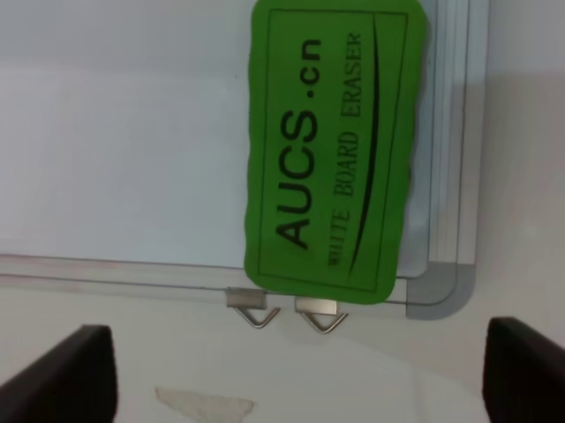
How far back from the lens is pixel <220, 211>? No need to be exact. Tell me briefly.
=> Estimated at 243mm.
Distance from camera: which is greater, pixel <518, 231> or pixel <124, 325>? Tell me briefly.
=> Pixel <124, 325> is the farther one.
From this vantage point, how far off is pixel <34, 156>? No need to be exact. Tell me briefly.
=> 260mm or so.
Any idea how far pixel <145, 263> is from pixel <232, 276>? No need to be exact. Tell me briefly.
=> Straight line: 46mm.
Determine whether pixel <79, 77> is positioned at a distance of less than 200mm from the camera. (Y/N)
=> N
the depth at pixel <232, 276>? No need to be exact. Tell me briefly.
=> The depth is 246mm.
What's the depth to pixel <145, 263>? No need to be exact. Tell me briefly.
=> Roughly 260mm.
